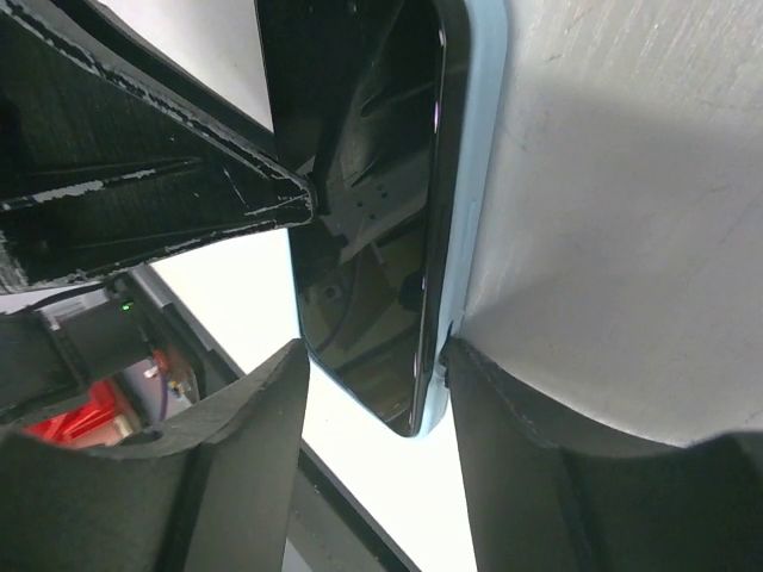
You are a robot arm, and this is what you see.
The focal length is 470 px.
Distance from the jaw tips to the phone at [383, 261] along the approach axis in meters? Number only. 0.014
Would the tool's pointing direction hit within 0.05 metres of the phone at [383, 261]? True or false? true
